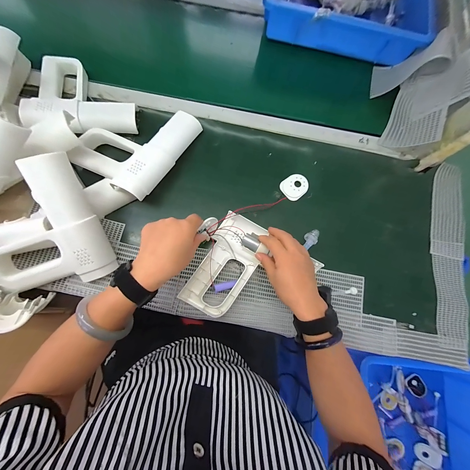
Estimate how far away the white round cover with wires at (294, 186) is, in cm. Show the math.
Opposite edges: (284, 195), (305, 177)
Real span ~ 5.9 cm
Apparent span = sqrt((305 - 284)**2 + (195 - 177)**2) = 28 px
Focal length ~ 210 px
Distance from the camera = focal length * real span / apparent span = 210 * 5.9 / 28 = 44.2 cm
